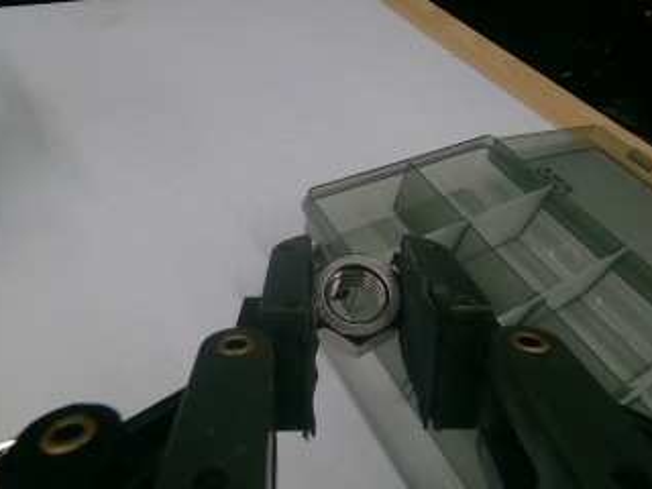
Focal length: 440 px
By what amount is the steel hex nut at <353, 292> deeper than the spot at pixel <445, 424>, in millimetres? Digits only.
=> 20
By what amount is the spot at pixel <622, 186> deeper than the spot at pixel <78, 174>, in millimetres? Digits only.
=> 50
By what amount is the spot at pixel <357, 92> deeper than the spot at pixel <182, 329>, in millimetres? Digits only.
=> 149
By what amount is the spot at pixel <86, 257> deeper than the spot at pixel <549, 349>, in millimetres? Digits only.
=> 158
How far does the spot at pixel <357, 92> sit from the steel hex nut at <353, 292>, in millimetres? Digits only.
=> 291
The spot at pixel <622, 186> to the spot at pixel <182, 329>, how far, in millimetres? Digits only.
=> 304
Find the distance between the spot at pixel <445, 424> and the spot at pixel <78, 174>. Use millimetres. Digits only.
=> 260
